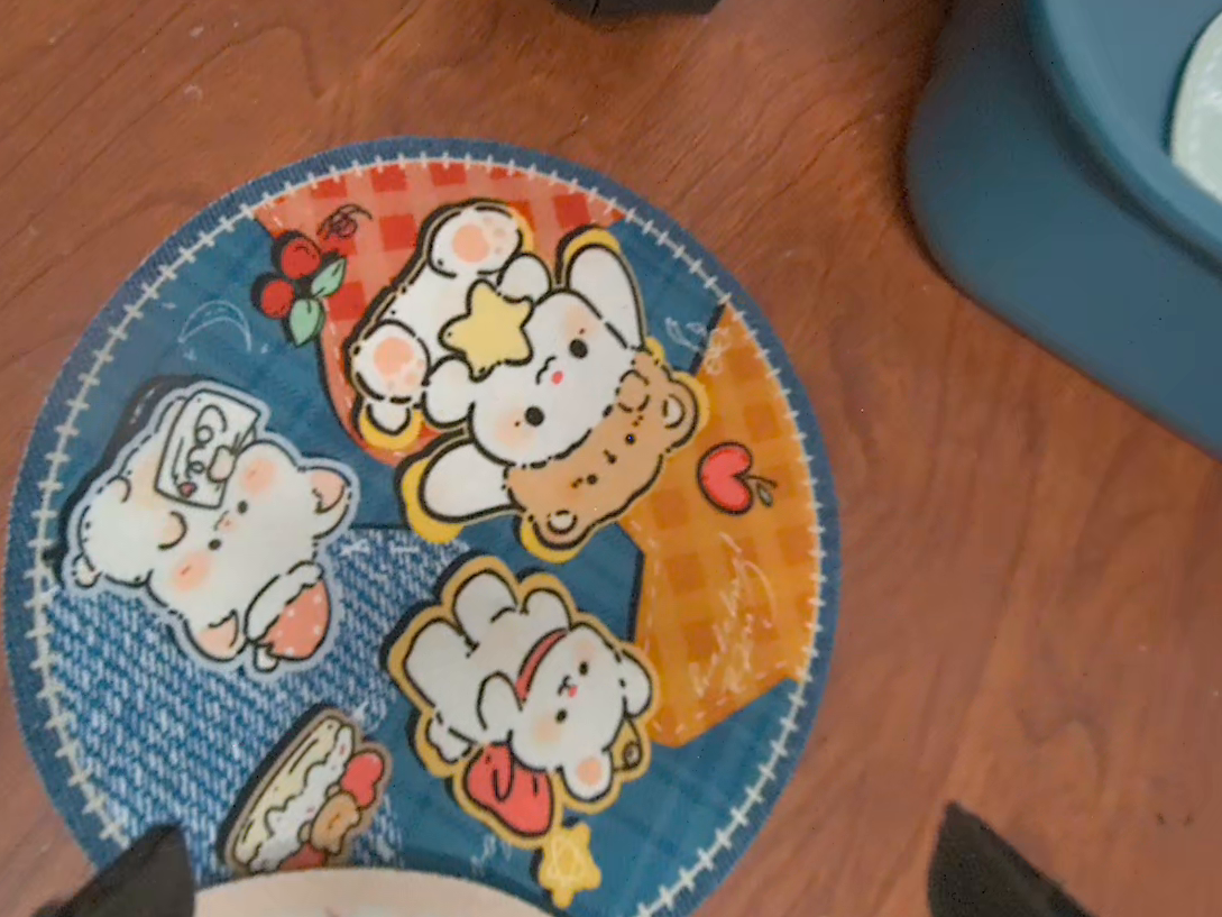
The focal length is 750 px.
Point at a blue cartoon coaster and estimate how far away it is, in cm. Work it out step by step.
Pixel: (423, 578)
Endpoints: (27, 455), (836, 600)
Size in the image = sqrt((836 - 27)^2 + (600 - 455)^2) = 822 px
True size: about 18.4 cm
Depth = focal length * true size / size in the image = 750 * 18.4 / 822 = 16.8 cm
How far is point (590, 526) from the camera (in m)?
0.177
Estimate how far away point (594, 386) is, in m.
0.185
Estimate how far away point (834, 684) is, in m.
0.180
